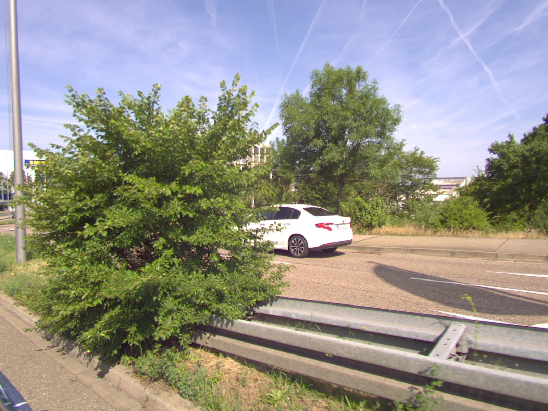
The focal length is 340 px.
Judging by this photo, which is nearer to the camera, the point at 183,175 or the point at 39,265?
the point at 183,175

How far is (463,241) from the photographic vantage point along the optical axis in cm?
1054

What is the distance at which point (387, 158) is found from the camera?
49.5 feet

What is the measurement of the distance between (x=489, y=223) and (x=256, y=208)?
11.0 metres

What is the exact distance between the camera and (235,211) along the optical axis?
382 cm

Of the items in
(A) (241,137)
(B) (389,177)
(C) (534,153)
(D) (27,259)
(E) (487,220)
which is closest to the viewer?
(A) (241,137)

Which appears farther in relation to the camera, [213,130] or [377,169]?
[377,169]

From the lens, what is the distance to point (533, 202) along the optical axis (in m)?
15.1

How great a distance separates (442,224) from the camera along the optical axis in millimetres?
12772

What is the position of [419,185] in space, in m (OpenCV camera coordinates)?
(11.33, -1.51, 26.98)

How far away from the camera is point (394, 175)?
46.6ft

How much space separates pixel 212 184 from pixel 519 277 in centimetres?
614

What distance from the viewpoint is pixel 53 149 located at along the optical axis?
142 inches

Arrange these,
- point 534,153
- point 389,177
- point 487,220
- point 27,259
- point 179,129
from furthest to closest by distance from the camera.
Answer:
point 534,153 > point 389,177 > point 487,220 > point 27,259 > point 179,129

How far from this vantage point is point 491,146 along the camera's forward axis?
17.5 m

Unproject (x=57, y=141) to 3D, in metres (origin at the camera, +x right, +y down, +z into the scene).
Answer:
(-2.15, -0.62, 3.33)

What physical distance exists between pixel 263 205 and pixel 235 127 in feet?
2.90

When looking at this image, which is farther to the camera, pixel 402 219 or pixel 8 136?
pixel 402 219

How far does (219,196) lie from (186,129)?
2.31 ft

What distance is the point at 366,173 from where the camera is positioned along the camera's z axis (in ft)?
50.6

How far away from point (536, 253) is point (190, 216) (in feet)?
28.4

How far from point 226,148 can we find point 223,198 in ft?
2.30

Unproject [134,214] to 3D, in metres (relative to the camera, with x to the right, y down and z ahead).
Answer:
(-1.36, 0.09, 3.29)
